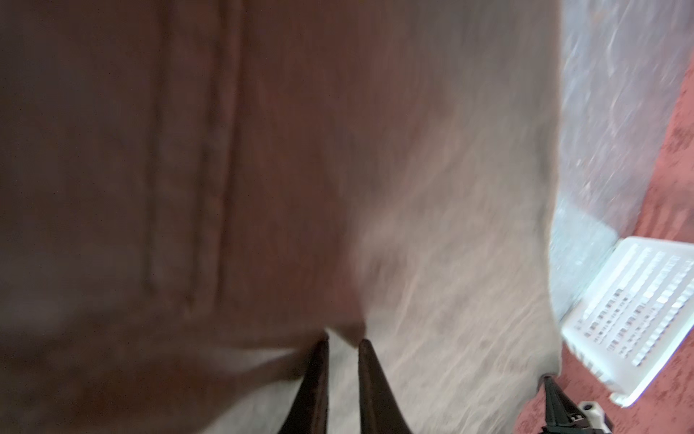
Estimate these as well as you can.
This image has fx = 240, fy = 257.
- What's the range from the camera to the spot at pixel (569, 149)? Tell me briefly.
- Somewhere near 6.3 inches.
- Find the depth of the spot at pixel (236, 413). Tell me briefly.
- Somewhere near 2.9 inches.
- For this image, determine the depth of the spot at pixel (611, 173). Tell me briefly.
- Close to 9.4 inches.
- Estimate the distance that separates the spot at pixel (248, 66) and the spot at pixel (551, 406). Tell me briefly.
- About 29.2 inches apart.
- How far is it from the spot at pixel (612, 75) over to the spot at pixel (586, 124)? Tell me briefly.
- It comes to 1.2 inches.
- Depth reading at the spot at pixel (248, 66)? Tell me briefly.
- I'd say 1.7 inches.
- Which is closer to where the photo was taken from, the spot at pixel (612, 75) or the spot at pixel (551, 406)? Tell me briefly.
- The spot at pixel (612, 75) is in front.
